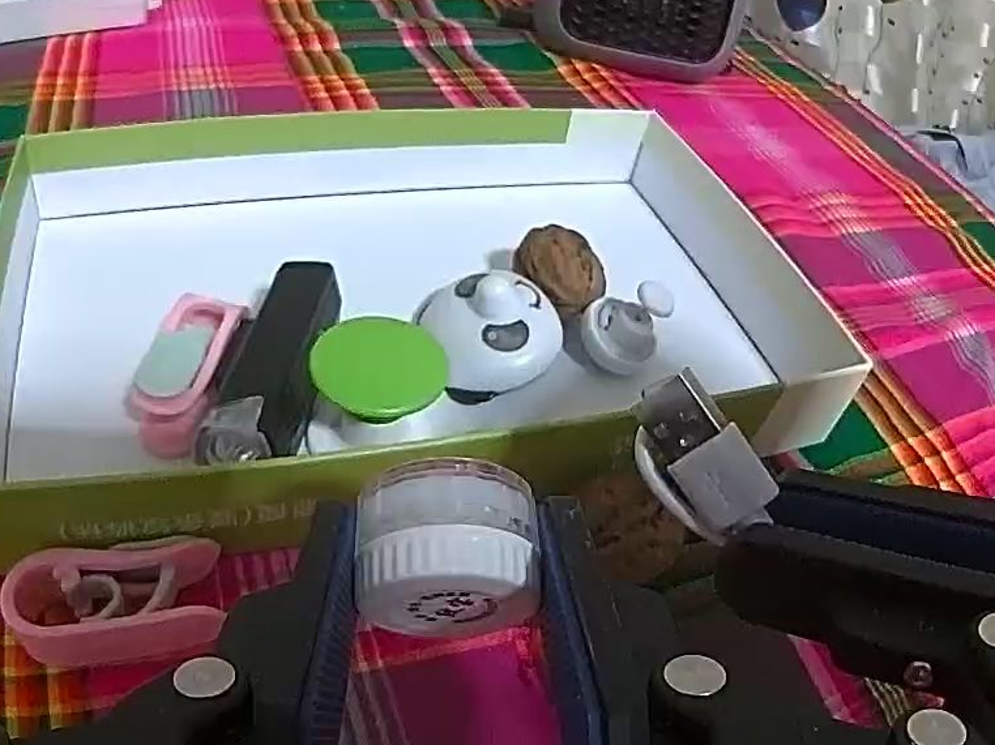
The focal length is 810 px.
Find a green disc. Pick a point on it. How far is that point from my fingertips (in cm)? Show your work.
Where the fingertips would meet: pixel (443, 526), depth ≈ 13.1 cm
Green disc: pixel (380, 362), depth ≈ 19.3 cm
Forward = object depth - fingertip depth = 19.3 - 13.1 = 6.2 cm
Right of the fingertips ≈ -1.5 cm
Down from the fingertips ≈ -2.4 cm
Total distance = √(forward² + right² + down²) = √(6.2² + (-1.5)² + (-2.4)²) = 6.8 cm
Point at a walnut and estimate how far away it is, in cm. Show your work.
Position in the image: (559, 264)
Opposite edges: (526, 233), (596, 299)
Apparent span = √((596 - 526)² + (299 - 233)²) = 96 px
True span ≈ 3.0 cm
Distance = focal length × true span / apparent span = 810 × 3.0 / 96 = 25.3 cm
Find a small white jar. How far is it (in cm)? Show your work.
Position in the image: (445, 544)
Opposite edges: (355, 550), (537, 550)
Apparent span = 537 - 355 = 182 px
True span ≈ 2.5 cm
Distance = focal length × true span / apparent span = 810 × 2.5 / 182 = 11.1 cm
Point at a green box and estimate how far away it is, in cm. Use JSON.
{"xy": [80, 516], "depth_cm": 15.5}
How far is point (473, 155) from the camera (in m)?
0.301
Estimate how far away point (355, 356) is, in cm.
19.4
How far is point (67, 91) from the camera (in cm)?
34.0
